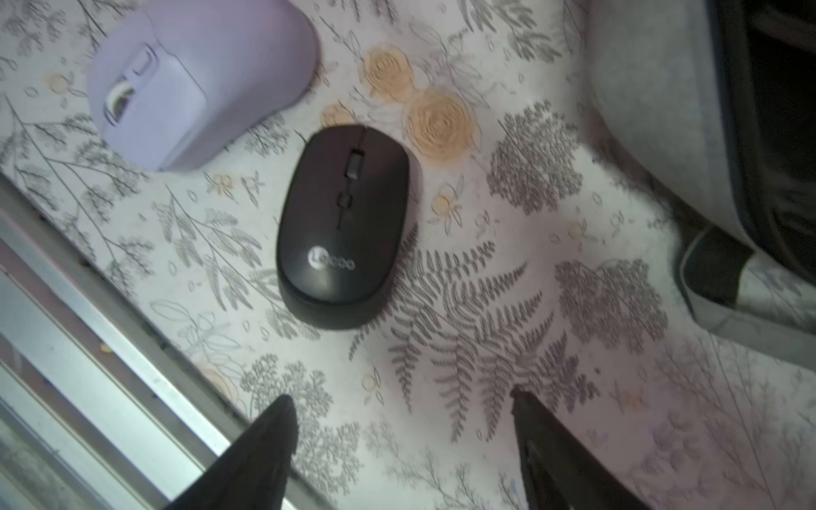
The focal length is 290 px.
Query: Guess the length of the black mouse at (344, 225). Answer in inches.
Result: 3.9 inches
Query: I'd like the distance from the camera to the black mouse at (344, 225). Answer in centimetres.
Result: 13.3 centimetres
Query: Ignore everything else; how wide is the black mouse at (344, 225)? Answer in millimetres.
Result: 58 millimetres
